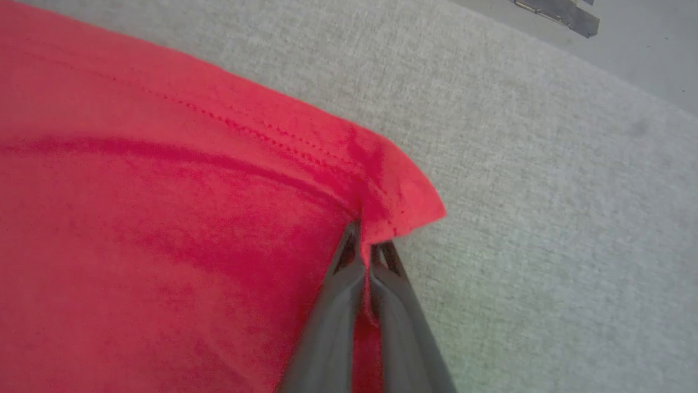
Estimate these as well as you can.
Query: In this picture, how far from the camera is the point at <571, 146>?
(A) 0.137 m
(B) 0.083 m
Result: (A)
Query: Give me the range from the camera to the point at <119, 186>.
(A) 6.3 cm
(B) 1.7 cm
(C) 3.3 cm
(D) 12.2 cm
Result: (D)
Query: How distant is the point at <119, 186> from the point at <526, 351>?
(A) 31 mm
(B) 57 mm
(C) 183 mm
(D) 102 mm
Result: (C)
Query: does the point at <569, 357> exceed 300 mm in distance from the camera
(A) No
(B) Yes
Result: (A)
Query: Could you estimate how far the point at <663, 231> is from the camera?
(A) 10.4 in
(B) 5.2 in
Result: (B)
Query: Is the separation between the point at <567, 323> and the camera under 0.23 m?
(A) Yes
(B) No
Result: (A)
